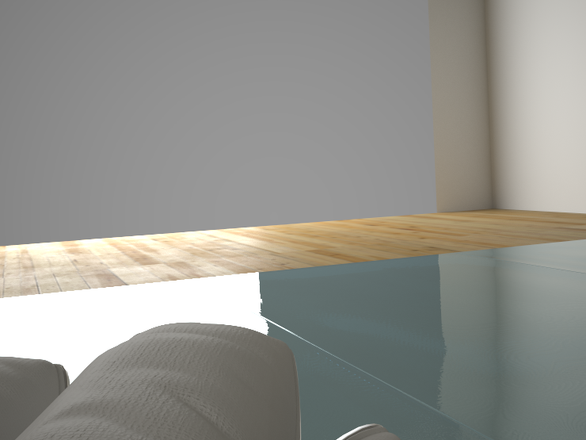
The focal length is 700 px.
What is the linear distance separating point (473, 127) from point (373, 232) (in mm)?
2407

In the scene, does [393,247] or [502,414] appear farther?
[393,247]

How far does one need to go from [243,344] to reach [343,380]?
1.24 metres

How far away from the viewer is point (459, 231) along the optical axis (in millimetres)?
4935

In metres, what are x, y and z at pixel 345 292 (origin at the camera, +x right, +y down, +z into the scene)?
(0.20, 0.28, 2.72)

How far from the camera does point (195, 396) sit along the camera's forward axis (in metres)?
0.31

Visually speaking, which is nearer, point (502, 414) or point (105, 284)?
point (502, 414)

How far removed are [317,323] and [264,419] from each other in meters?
1.89

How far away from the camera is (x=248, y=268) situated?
11.6 feet

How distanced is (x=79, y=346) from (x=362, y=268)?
5.31 ft

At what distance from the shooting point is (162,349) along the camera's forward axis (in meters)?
0.36

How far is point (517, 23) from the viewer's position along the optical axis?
6.50m

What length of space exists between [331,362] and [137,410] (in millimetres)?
1519

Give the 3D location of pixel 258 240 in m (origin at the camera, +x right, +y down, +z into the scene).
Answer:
(-0.24, 0.14, 4.90)

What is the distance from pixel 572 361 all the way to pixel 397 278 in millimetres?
1329

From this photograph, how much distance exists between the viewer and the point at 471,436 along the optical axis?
1.26m

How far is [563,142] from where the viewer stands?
20.0 feet

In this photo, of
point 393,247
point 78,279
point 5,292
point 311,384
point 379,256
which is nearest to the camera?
point 311,384

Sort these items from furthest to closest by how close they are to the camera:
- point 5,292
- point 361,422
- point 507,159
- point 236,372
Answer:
point 507,159 > point 5,292 > point 361,422 > point 236,372

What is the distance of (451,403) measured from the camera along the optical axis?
143cm

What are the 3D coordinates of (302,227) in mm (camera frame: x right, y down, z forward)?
(75, 58, 5862)

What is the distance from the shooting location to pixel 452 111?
682 centimetres

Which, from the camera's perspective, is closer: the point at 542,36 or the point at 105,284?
the point at 105,284
